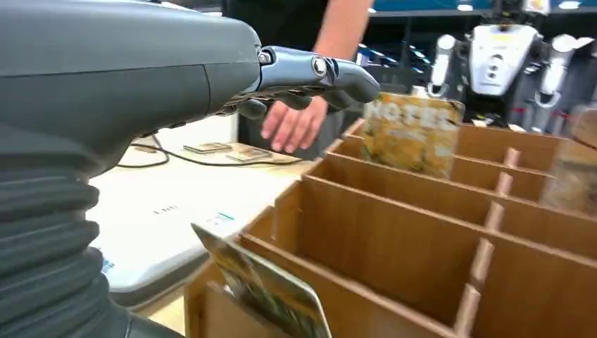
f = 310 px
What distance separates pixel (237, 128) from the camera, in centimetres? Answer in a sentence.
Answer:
The camera sees pixel (237, 128) at a depth of 67.8cm.
